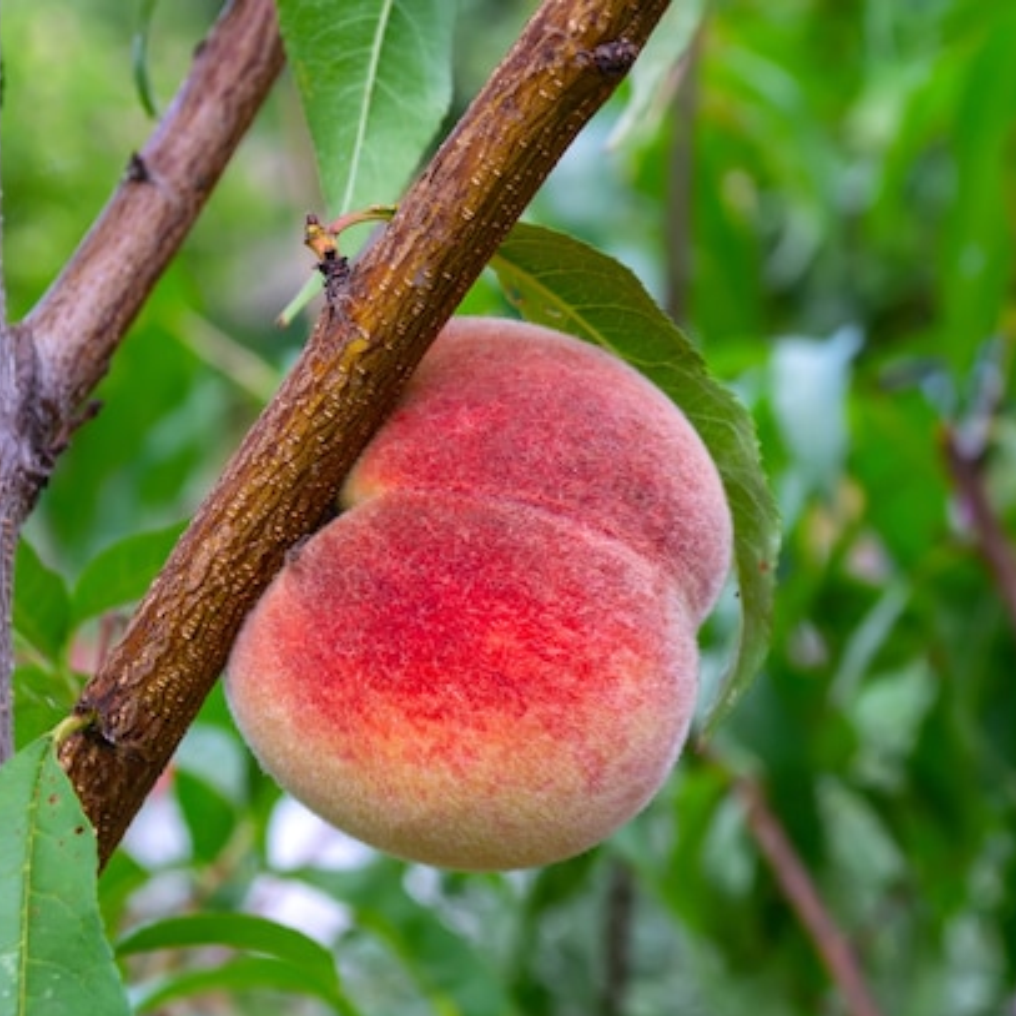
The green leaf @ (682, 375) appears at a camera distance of 432 mm.
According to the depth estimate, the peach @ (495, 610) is 391 mm from the camera.
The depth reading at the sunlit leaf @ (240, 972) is 507 mm.
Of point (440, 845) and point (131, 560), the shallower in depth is point (440, 845).
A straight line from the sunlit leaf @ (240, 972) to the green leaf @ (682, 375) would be 155 mm long.
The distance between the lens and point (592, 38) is 376 mm.
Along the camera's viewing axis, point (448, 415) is 398 mm out.
